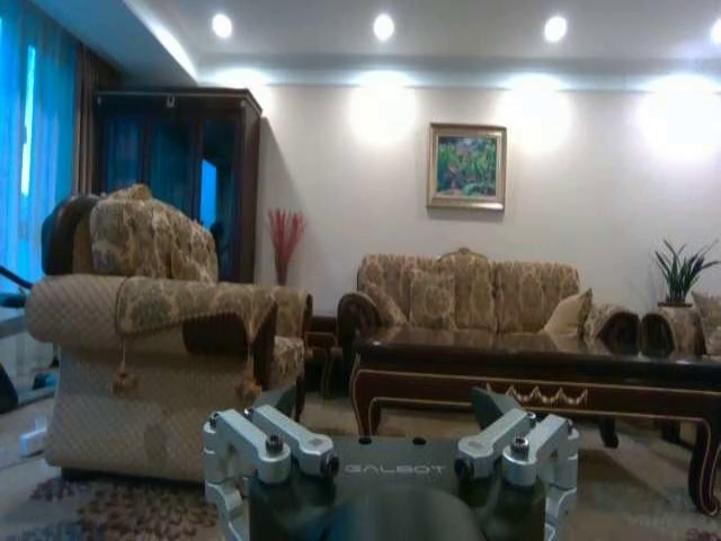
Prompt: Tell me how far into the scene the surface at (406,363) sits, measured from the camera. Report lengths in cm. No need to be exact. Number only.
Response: 168

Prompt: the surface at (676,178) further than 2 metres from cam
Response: yes

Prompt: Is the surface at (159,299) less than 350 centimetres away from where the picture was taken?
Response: yes

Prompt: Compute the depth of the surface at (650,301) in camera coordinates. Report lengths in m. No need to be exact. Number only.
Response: 3.55

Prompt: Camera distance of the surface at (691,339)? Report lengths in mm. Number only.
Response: 2325

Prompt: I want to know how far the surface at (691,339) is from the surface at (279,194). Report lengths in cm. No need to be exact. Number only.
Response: 349

